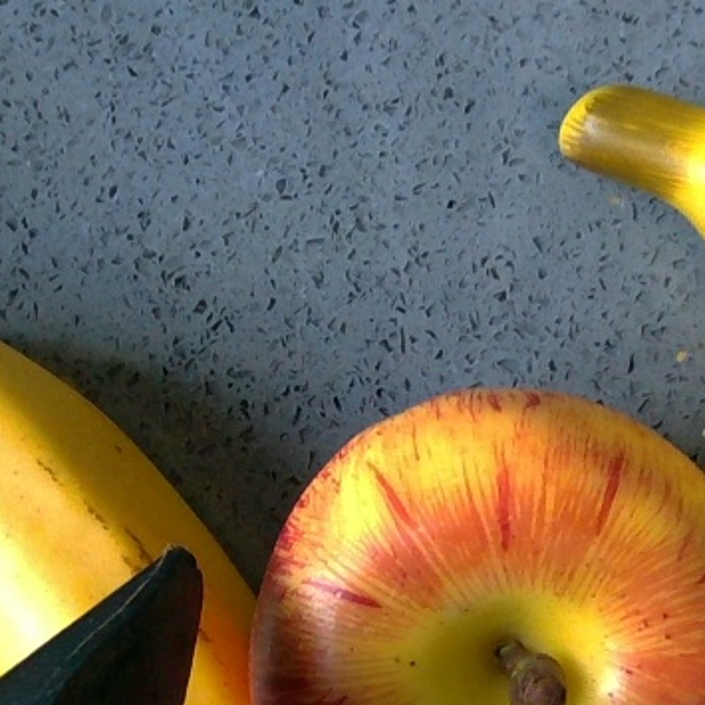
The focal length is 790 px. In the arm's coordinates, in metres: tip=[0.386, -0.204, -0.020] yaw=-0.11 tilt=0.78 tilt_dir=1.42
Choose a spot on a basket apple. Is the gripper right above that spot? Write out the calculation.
Basket apple: pixel (515, 662)
Spot straight below the gripper: (510, 575)
Error right in the image ~ 0.000 m
Error up in the image ~ -0.010 m
Image right, in the arm's axes = (cos(yaw), sin(yaw)) = (cos(-0.11), sin(-0.11)) = (0.994, -0.110)
Image up, in the arm's axes = (-sin(yaw), cos(yaw)) = (0.110, 0.994)
Move = error right * image right + error up * image up = 0.000 * (0.994, -0.110) + (-0.010) * (0.110, 0.994) = (-0.001, -0.010) m
Goal = tip + move = (0.386, -0.204) + (-0.001, -0.010) = (0.385, -0.214) m
Distance to move = sqrt((-0.001)**2 + (-0.010)**2) = 0.010 m
Lined up (within 0.02 m)? 0.010 < 0.02, so yes
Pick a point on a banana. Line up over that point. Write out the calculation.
Banana: pixel (8, 489)
Spot straight below the gripper: (510, 575)
Error right in the image ~ -0.075 m
Error up in the image ~ 0.012 m
Image right, in the arm's axes = (cos(yaw), sin(yaw)) = (cos(-0.11), sin(-0.11)) = (0.994, -0.110)
Image up, in the arm's axes = (-sin(yaw), cos(yaw)) = (0.110, 0.994)
Move = error right * image right + error up * image up = -0.075 * (0.994, -0.110) + 0.012 * (0.110, 0.994) = (-0.073, 0.020) m
Goal = tip + move = (0.386, -0.204) + (-0.073, 0.020) = (0.313, -0.184) m
Distance to move = sqrt((-0.073)**2 + 0.020**2) = 0.076 m
Lined up before moving (within 0.02 m)? 0.076 >= 0.02, so no
